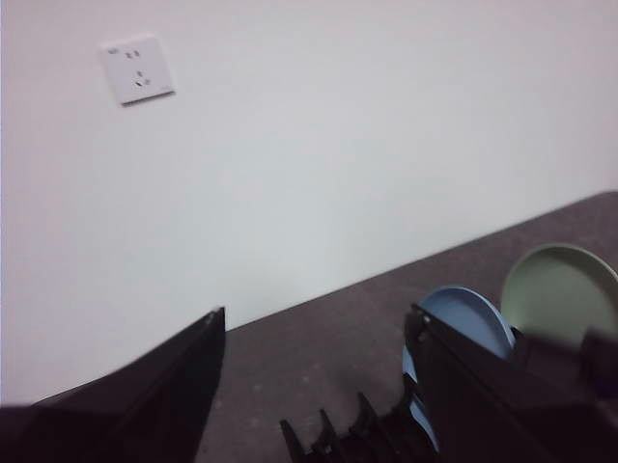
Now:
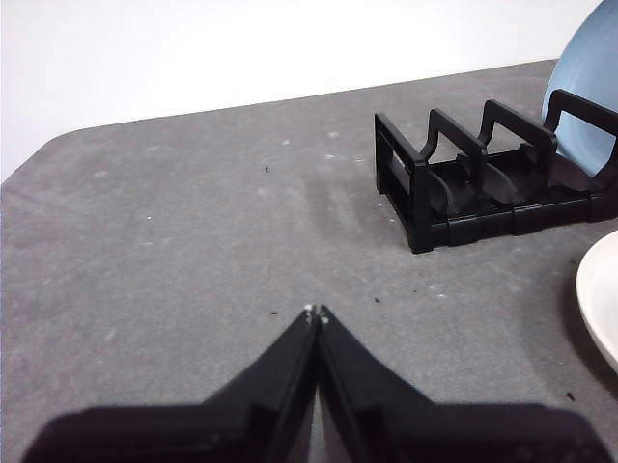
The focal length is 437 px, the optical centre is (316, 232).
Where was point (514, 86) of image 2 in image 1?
[392, 301]
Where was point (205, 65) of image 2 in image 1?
[144, 326]
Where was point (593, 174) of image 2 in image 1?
hidden
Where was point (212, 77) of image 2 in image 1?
[152, 333]
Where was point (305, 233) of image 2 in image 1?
out of view
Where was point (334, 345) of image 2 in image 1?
on the gripper
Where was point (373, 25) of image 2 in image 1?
[277, 268]
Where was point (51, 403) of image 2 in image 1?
out of view
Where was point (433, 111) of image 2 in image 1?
[322, 406]
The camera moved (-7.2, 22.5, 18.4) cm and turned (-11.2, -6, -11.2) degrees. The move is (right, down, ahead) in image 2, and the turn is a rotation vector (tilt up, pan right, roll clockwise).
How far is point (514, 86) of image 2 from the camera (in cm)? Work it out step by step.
In image 1: (392, 301)
Lens distortion: small
Corrected for the turn = (392, 301) rotated by (11.2, 6, 11.2) degrees = (432, 234)
Disparity in y = 234 - 86 = 148 px
Pixels from centre = 234 - 232 = 2 px
Depth = (focal length × move down - pixels from centre × move ahead) / disparity = (437 × 22.5 - 2 × 18.4) / 148 = (9832.5 - 36.8) / 148 = 9795.7 / 148 = 66.2 cm
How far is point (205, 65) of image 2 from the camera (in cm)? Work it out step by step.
In image 1: (144, 326)
Lens distortion: small
Corrected for the turn = (144, 326) rotated by (11.2, 6, 11.2) degrees = (191, 209)
Disparity in y = 209 - 65 = 144 px
Pixels from centre = 209 - 232 = -23 px
Depth = (focal length × move down - pixels from centre × move ahead) / disparity = (437 × 22.5 - (-23) × 18.4) / 144 = (9832.5 - (-423.2)) / 144 = 10255.7 / 144 = 71.2 cm
